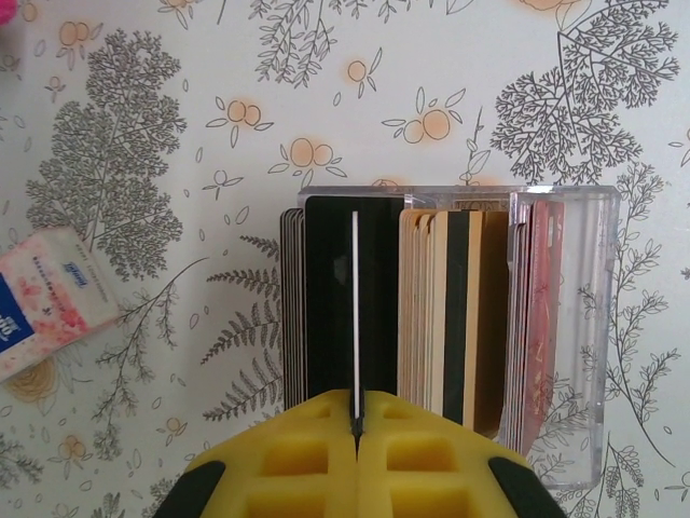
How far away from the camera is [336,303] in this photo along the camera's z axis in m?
0.127

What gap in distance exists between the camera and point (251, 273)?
0.204 meters

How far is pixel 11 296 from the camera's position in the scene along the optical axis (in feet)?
0.642

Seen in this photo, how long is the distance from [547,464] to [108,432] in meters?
0.227

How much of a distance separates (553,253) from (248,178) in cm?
13.6

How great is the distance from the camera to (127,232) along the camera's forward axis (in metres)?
0.213

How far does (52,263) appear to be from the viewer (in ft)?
0.633

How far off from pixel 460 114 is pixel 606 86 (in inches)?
2.29

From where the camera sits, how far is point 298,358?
125 millimetres

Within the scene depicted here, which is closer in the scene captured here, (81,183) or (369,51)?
(369,51)

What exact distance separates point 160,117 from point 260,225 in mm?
72

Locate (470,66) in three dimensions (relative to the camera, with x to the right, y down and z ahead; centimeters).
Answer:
(5.2, -8.2, 17.7)

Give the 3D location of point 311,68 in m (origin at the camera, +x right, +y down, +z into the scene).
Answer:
(-0.017, -0.086, 0.188)

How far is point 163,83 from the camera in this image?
7.90 inches

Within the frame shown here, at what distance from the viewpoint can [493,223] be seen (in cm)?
14.4

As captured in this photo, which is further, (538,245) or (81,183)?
(81,183)

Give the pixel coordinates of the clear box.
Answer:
(592, 325)
